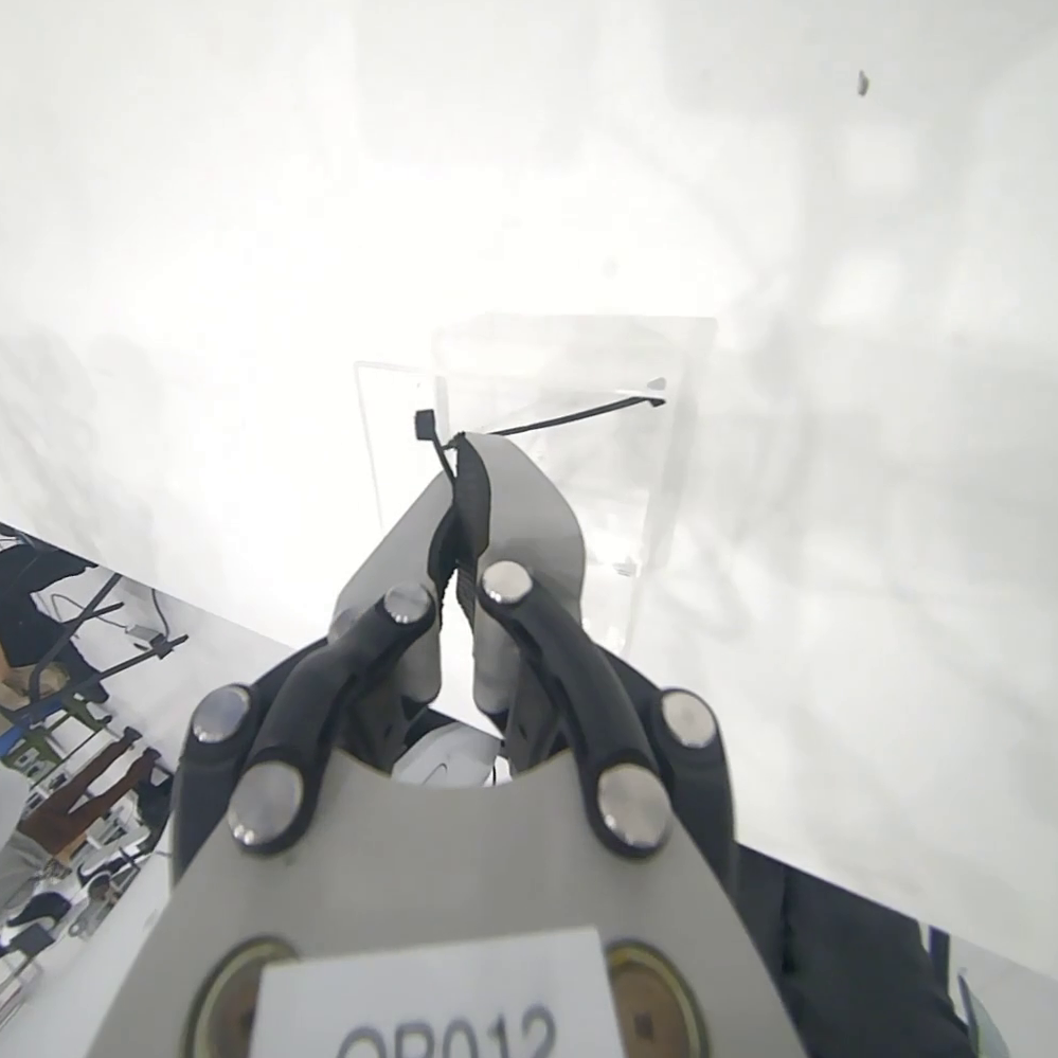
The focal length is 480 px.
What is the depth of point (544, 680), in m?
0.074
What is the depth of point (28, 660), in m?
1.923
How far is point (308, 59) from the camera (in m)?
0.151
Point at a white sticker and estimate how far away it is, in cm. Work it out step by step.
Pixel: (532, 997)
Edge pixels: (258, 994), (609, 994)
Size in pixels = 609 - 258 = 351 px
Real size ≈ 3.2 cm
Distance from the camera = focal length × real size / size in pixels = 480 × 3.2 / 351 = 4.4 cm
